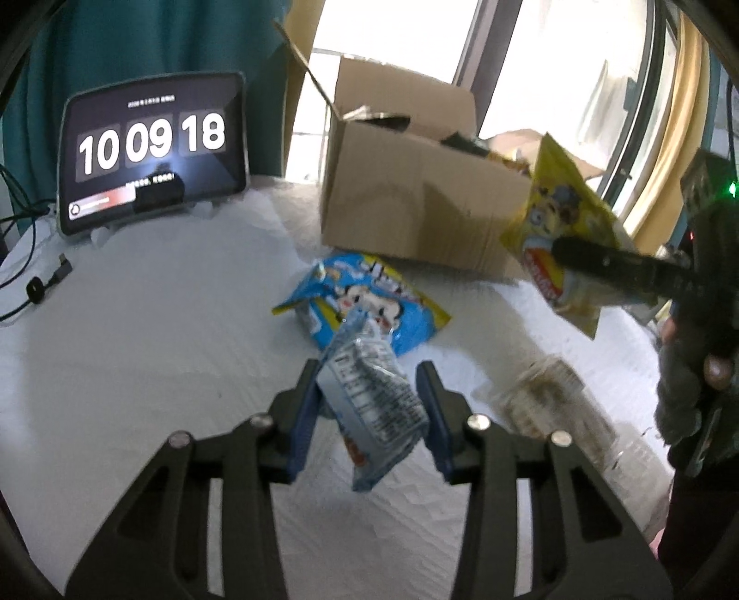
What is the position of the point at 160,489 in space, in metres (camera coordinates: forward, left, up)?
(0.046, 0.054, -0.049)

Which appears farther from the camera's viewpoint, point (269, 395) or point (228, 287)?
point (228, 287)

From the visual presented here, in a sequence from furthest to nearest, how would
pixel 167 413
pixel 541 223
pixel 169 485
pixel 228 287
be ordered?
pixel 228 287, pixel 541 223, pixel 167 413, pixel 169 485

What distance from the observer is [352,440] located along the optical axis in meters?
0.09

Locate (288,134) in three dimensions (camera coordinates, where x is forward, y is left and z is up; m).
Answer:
(0.364, 0.119, 0.250)

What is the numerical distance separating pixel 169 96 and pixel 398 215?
312 millimetres

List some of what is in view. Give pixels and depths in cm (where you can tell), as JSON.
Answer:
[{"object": "box", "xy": [416, 203], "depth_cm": 23.6}, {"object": "tablet clock", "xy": [153, 148], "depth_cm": 21.7}, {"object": "blue cartoon snack bag", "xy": [370, 296], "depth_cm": 19.1}, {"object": "small pale-blue snack packet", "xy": [370, 402], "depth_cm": 9.0}, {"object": "clear wrapped pack", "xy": [545, 397]}]

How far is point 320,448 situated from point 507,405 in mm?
145

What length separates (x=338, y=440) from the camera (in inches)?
5.95

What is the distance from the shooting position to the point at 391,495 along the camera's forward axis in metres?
0.13

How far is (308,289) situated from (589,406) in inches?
9.81

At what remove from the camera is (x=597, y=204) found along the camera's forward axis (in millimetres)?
128

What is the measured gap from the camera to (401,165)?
218mm

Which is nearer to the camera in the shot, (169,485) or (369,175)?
(169,485)

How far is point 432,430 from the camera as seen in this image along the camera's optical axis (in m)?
0.08

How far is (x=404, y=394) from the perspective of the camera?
0.09 meters

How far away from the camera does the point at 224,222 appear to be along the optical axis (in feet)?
0.91

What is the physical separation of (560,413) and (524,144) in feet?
1.37
